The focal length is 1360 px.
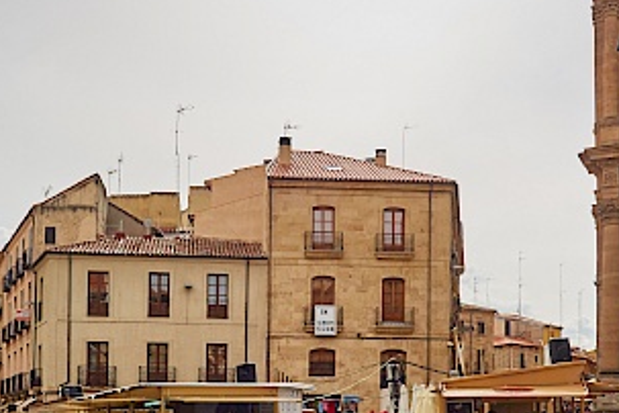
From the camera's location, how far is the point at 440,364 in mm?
53847

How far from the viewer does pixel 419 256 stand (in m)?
54.9

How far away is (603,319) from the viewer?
59.1 m

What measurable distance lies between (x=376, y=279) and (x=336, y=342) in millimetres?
3015

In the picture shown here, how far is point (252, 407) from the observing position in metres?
19.0

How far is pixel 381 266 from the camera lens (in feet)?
179

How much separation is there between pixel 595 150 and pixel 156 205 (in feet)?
82.0

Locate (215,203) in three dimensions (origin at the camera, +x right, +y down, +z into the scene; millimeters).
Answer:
(-4134, -131, 59897)

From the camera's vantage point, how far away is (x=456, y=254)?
205 feet

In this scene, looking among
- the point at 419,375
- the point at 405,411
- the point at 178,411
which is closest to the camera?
the point at 178,411

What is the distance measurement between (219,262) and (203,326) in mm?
2688

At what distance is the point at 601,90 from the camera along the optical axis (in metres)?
59.7

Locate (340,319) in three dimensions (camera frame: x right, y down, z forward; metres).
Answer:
(1.22, 4.51, 53.99)

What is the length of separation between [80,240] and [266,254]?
11.1 meters

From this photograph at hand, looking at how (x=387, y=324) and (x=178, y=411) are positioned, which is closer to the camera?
(x=178, y=411)

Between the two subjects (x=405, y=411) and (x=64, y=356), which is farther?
(x=64, y=356)

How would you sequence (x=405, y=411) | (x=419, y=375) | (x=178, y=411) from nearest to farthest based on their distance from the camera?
(x=178, y=411) → (x=405, y=411) → (x=419, y=375)

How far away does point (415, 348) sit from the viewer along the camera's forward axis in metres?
54.1

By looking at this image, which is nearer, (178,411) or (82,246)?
(178,411)

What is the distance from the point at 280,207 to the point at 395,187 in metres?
4.73

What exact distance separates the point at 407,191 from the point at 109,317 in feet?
43.3

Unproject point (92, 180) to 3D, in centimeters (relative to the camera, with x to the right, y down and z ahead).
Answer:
(-1017, -119, 6395)

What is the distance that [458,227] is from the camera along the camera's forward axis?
64390mm
